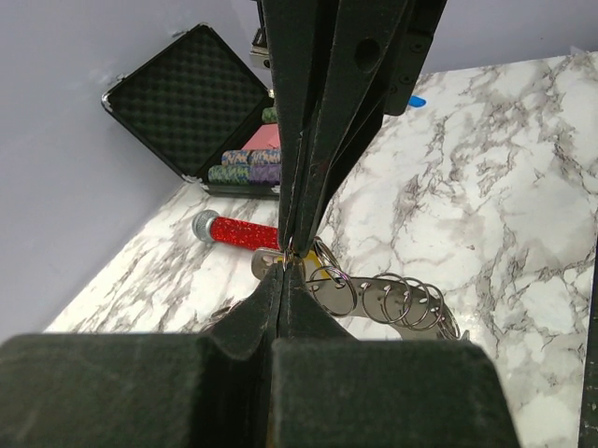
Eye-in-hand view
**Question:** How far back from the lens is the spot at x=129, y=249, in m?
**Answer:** 0.684 m.

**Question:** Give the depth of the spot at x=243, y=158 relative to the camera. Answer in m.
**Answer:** 0.661 m.

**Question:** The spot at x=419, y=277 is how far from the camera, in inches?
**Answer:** 15.8 in.

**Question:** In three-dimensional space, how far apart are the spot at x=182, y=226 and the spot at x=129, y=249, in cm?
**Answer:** 11.7 cm.

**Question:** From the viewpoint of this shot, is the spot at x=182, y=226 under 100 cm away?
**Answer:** Yes.

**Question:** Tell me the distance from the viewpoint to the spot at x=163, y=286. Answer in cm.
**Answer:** 56.5 cm.

